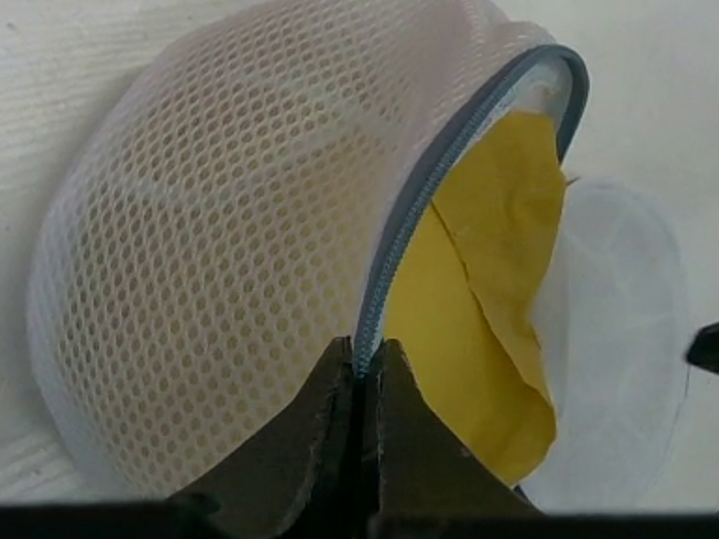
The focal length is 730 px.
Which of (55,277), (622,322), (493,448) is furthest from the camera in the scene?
(622,322)

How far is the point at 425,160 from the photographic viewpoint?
14.3 centimetres

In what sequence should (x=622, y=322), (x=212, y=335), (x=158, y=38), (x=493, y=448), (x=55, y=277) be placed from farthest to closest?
(x=622, y=322)
(x=158, y=38)
(x=493, y=448)
(x=55, y=277)
(x=212, y=335)

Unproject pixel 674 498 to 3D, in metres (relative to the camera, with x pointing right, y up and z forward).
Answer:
(0.174, -0.127, 0.395)

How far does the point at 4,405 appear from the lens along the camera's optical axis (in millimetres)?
216

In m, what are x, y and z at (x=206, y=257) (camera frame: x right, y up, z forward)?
(-0.035, 0.003, 0.171)

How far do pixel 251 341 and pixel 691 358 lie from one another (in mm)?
137

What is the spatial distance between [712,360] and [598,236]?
14.9cm

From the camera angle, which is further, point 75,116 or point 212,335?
point 75,116

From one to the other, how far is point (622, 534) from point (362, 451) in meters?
0.063

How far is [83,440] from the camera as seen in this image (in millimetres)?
192

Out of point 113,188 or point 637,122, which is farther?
point 637,122

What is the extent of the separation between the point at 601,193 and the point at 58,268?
0.864ft

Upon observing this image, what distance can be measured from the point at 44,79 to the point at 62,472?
0.381 feet

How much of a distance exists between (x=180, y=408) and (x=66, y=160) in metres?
0.096

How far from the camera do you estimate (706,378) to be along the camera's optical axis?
41.3 centimetres

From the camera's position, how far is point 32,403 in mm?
220

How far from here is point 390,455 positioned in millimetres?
89

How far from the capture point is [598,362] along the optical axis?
1.172 ft

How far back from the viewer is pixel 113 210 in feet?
0.604

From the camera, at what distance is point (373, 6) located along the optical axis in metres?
0.193

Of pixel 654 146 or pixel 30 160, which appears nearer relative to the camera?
pixel 30 160

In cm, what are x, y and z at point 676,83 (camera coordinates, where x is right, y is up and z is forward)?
(18.0, 10.6, 39.5)
